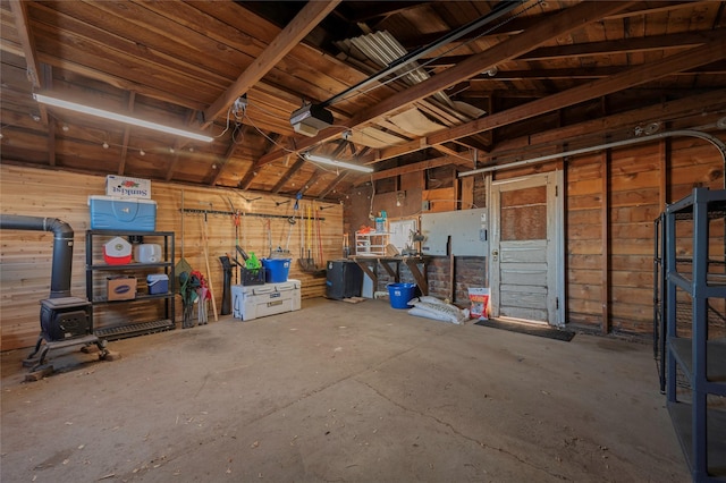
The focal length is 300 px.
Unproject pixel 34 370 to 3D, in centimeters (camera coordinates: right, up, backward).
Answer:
(-334, -131, -303)

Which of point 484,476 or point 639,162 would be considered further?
point 639,162

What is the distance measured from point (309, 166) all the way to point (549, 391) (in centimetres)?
549

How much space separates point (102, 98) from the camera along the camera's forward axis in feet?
12.2

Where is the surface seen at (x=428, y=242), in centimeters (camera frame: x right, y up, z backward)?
(132, -1, -601)

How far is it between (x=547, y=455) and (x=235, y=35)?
3.64m

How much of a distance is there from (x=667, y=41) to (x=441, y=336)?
3792mm

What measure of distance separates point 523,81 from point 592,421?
384cm

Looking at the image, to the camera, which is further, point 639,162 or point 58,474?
point 639,162

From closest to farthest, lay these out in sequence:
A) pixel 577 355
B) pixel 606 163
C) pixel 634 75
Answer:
pixel 634 75 → pixel 577 355 → pixel 606 163

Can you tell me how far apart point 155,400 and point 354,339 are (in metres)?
2.24

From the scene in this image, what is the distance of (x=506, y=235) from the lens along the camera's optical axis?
501 centimetres

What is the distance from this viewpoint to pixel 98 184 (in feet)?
15.1

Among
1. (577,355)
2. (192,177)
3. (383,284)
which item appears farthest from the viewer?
(383,284)

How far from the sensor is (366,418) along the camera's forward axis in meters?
2.24

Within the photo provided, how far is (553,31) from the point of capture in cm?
210

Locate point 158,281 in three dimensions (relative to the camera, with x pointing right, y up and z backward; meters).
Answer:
(-3.15, -0.62, -4.59)

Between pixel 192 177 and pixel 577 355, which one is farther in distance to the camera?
pixel 192 177

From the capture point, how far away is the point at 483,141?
499 cm

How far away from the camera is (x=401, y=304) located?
589cm

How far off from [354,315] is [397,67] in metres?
4.09

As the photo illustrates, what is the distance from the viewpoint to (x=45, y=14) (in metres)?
2.04

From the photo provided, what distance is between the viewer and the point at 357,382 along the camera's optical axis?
2.81m
